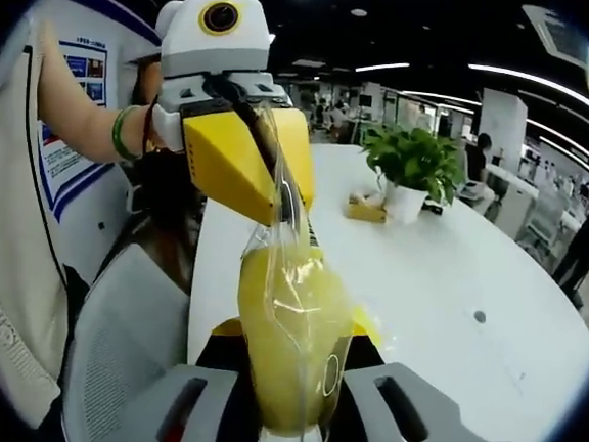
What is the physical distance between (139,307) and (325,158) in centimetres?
131.0

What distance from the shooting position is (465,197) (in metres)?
2.11

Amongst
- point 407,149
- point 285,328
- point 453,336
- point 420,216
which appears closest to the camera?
point 285,328

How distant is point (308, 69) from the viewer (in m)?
4.83

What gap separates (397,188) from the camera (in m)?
0.62

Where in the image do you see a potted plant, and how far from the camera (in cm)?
[412,163], 52.1 cm

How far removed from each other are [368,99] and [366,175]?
484.6 centimetres

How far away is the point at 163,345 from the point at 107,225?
2.01 metres

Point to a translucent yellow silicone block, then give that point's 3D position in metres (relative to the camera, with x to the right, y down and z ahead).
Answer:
[289,326], at (-0.001, 0.032, 0.060)

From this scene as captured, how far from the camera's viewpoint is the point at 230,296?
0.41m

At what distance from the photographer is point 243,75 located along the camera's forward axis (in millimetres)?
119

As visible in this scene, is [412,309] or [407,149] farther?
[407,149]

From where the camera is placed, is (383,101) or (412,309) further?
(383,101)

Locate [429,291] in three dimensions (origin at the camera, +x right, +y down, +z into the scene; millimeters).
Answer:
(318, 164, 416)

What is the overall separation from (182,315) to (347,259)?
396 mm

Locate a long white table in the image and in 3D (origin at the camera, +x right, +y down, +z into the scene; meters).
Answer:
[453,285], at (0.404, 0.165, 0.421)

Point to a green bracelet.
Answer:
[118,133]

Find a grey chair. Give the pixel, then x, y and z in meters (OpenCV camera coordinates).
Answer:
[126,337], at (-0.242, 0.168, 0.206)

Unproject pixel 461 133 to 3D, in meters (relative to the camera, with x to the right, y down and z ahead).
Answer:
(4.283, -2.227, 3.949)

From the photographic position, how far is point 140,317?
25.0 cm

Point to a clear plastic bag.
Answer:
(277, 188)

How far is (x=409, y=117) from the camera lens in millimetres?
4838

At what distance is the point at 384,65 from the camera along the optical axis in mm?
4088
